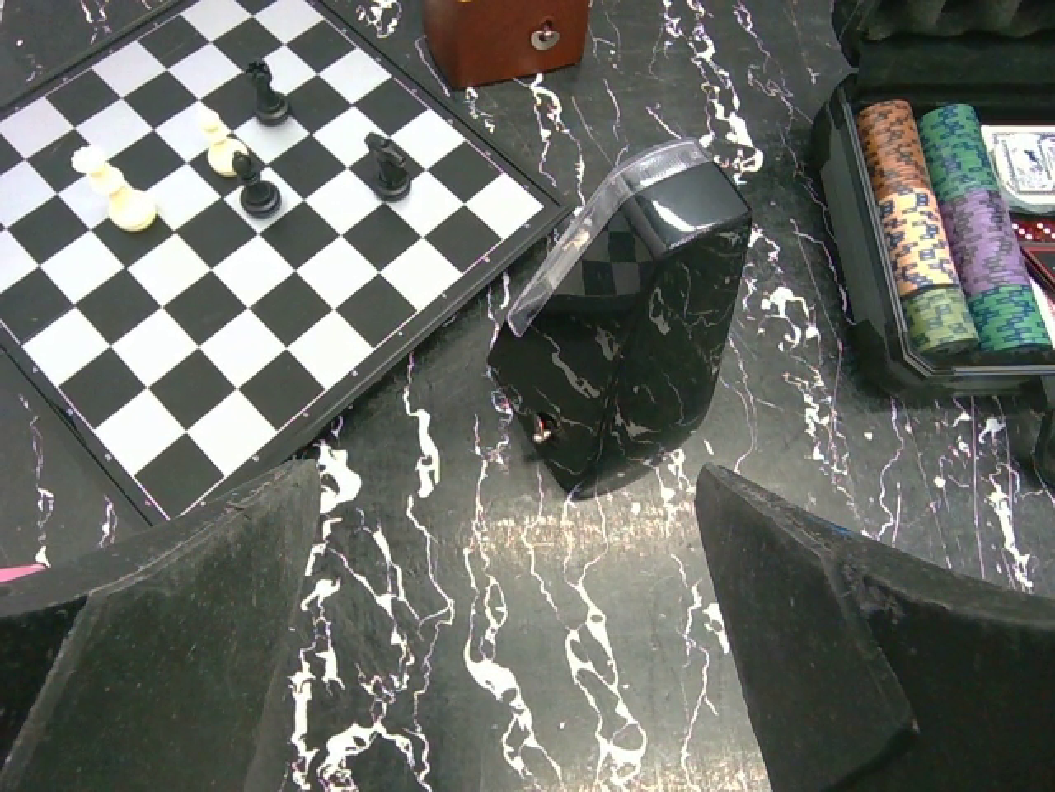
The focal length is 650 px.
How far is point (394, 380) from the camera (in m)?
0.392
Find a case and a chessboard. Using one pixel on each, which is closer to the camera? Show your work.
Case: pixel (928, 53), depth: about 41.6 cm
Chessboard: pixel (200, 342), depth: about 37.1 cm
Comparison: 37.1 < 41.6
Closer to the camera: chessboard
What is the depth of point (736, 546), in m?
0.136
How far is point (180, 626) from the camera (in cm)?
6.3
